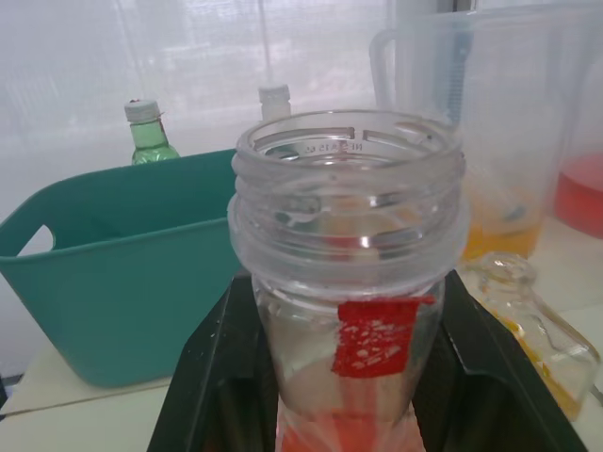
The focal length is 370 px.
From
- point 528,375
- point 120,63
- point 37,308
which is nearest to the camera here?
point 528,375

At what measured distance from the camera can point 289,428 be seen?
7.1 cm

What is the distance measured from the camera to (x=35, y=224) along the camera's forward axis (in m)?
0.340

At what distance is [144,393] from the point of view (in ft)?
1.081

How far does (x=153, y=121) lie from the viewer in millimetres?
473

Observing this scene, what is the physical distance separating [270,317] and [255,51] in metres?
0.617

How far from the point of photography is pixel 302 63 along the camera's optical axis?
609mm

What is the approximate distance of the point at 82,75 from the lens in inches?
22.90

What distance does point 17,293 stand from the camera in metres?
0.272

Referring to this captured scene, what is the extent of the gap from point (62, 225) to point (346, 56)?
483mm

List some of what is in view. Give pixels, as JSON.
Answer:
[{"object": "juice bottle", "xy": [349, 282]}]

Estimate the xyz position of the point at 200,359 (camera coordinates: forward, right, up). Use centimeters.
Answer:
(6.1, -1.7, -2.2)

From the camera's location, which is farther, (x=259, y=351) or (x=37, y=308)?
(x=37, y=308)

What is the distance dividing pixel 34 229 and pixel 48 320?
0.325 ft

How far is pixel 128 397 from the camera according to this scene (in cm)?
32.6

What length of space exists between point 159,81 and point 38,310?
0.439 metres

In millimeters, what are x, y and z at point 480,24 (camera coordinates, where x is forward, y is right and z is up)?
(321, 157, 175)

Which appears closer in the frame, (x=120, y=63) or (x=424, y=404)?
(x=424, y=404)
